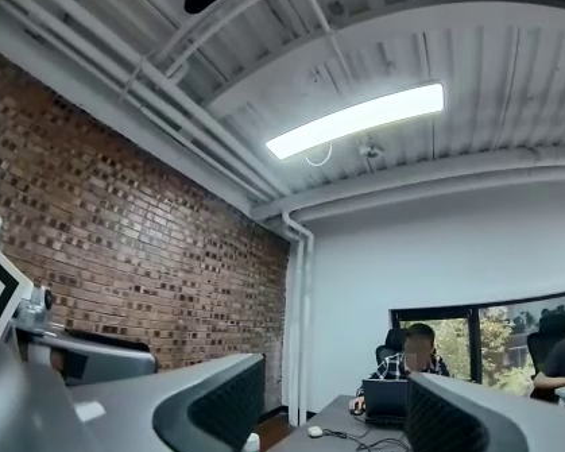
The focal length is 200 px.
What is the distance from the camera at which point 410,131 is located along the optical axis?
1.633 m

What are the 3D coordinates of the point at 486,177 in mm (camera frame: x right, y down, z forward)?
(1734, -516, 1219)

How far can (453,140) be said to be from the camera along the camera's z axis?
1.545 meters

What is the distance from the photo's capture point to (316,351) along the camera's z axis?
2.047 m

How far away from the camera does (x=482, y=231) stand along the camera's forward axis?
1.484 meters

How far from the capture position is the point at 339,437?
498 millimetres

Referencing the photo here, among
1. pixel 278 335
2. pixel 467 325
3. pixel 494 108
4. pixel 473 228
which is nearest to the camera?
pixel 494 108

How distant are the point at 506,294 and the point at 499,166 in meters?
1.267

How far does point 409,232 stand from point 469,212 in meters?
0.750

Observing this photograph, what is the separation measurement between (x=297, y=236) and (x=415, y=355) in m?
1.879

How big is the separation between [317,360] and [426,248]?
5.883ft

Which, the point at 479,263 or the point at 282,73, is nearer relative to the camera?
the point at 282,73

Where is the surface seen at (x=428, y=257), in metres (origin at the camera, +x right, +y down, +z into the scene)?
(1.523, 0.297, 1.758)

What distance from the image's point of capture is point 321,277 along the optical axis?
2408mm

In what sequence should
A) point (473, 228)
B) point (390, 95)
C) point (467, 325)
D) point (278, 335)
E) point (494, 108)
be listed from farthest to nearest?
point (278, 335), point (473, 228), point (467, 325), point (494, 108), point (390, 95)

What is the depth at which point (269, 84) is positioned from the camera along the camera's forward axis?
4.170 feet

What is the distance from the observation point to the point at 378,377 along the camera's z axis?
90.8 cm

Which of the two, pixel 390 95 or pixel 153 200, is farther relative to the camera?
pixel 153 200

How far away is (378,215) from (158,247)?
2.266m

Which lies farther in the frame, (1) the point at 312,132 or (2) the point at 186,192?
(2) the point at 186,192

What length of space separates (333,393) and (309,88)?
297.0cm

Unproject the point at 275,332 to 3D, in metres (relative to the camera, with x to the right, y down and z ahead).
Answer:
(-0.129, 1.285, 2.298)

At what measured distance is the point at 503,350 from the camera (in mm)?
982
